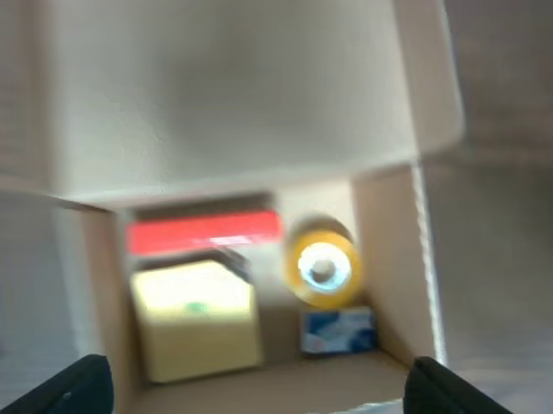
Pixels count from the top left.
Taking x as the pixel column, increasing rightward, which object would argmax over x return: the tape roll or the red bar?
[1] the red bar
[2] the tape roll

2

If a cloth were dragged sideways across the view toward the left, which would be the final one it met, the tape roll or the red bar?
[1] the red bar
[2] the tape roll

1

